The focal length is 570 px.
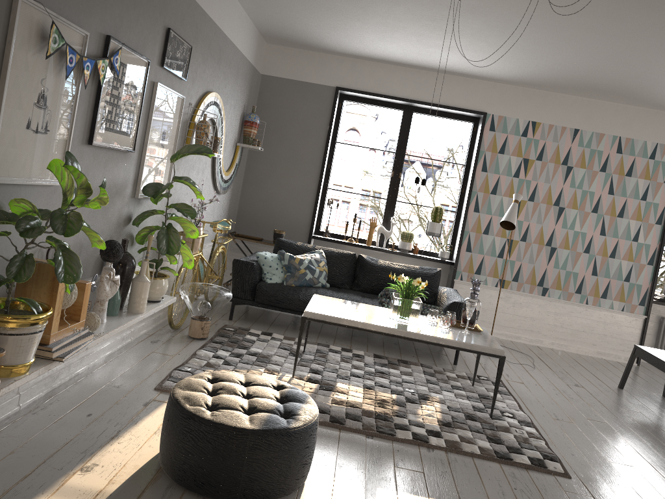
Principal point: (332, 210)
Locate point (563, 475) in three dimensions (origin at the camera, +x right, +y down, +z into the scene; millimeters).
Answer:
(1336, 1537, 3326)

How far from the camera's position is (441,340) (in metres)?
4.03

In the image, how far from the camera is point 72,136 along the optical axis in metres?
2.94

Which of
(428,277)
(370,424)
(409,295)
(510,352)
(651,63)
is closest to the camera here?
(370,424)

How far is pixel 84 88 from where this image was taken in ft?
9.95

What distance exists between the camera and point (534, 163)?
6.85 m

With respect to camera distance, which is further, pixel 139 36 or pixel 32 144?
pixel 139 36

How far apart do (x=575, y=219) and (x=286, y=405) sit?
5213 millimetres

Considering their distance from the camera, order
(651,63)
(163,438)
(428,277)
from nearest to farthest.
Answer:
1. (163,438)
2. (651,63)
3. (428,277)

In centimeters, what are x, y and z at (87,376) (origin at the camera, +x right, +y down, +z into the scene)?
(-149, 101, 351)

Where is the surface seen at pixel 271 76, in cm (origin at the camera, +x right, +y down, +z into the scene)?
(-75, -163, 703)

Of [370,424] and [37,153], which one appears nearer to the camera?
[37,153]

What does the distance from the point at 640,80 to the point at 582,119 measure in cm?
117

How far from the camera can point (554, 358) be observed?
633cm

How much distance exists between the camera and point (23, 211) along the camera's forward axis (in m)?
2.56

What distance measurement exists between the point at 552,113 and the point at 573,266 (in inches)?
72.2

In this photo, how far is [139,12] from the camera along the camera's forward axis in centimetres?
350

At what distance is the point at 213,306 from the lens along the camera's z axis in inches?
180

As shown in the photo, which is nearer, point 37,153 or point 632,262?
point 37,153

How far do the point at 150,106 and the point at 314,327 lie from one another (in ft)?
9.36

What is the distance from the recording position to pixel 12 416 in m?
2.85

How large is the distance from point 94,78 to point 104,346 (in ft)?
5.96

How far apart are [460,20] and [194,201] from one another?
285 cm
